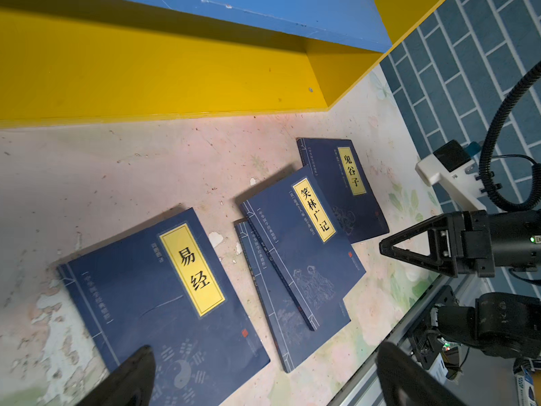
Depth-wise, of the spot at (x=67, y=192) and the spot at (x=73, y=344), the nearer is the spot at (x=73, y=344).
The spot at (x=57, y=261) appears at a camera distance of 19.7 cm.
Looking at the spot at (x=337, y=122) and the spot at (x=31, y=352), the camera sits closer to the spot at (x=31, y=352).
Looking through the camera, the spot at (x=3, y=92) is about 20.6 cm away.
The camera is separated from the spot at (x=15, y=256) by 18.5 cm.
